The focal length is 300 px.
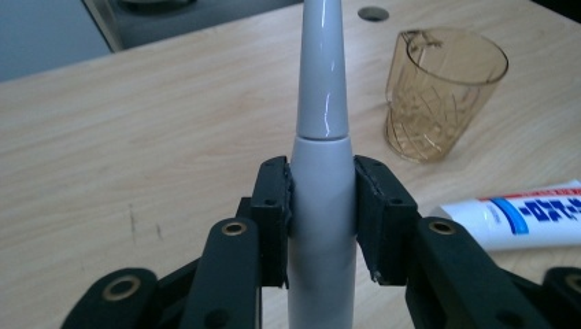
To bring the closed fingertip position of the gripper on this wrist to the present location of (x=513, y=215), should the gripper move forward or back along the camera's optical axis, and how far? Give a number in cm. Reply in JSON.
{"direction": "forward", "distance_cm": 10.7}

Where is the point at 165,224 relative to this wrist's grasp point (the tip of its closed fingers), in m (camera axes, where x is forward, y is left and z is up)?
(0.148, 0.120, -0.045)

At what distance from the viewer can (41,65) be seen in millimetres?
1159

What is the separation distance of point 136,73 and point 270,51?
0.591ft

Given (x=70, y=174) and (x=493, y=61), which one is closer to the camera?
(x=493, y=61)

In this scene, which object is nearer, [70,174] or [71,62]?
[70,174]

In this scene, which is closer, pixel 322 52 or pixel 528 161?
pixel 322 52

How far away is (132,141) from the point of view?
319 mm

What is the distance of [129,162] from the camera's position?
0.993 ft

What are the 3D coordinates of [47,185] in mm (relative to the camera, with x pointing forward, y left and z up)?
(287, 237, -20)

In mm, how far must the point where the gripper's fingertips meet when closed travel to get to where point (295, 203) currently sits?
24

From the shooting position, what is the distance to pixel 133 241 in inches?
9.93

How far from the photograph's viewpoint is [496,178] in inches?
11.13

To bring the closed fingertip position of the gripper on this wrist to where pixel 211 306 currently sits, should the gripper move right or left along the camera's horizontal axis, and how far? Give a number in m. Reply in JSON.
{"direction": "left", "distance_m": 0.023}

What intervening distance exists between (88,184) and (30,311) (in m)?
0.11

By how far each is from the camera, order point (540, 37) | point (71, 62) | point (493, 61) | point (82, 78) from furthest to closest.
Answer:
1. point (71, 62)
2. point (540, 37)
3. point (82, 78)
4. point (493, 61)

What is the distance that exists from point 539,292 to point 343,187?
0.160 feet

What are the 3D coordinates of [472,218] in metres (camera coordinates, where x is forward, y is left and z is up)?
(0.217, -0.133, -0.040)

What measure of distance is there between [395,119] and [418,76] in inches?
2.28

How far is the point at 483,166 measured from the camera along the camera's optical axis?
291mm

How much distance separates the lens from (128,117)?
340mm

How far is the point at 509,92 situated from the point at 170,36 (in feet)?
4.88

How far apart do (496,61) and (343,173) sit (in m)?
0.23

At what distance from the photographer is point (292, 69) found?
1.269 ft

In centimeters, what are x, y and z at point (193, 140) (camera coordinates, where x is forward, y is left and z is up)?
(31.8, 10.4, 2.6)

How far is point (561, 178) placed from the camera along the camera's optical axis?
0.28 m

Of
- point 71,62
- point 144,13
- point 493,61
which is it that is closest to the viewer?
point 493,61
